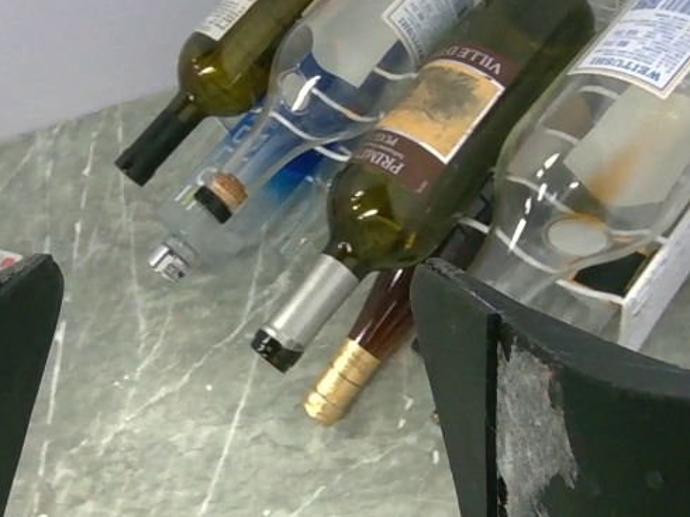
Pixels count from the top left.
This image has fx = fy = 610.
Vertical direction in the photo, the black cap seen at (x=283, y=357) to the wine bottle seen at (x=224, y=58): up.
Side of the wine bottle the gripper is on (as seen in the image): right
In the image, the sideways direction toward the black cap seen at (x=283, y=357) for the gripper is right.
